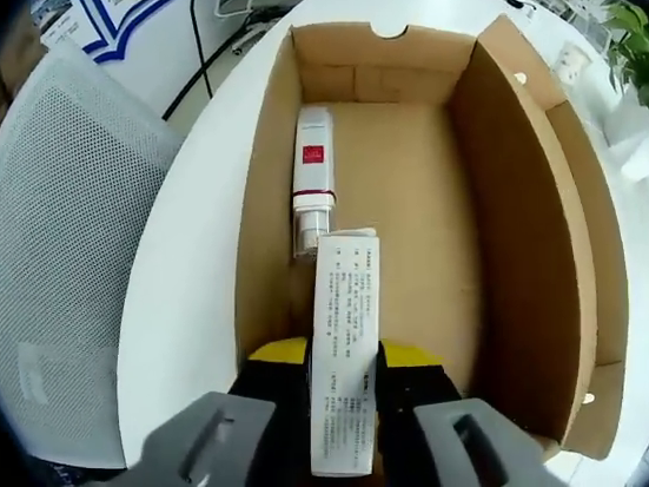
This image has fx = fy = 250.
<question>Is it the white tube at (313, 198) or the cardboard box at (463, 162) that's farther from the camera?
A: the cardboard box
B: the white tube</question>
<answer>A</answer>
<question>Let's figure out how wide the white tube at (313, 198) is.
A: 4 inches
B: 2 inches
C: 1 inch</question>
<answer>C</answer>
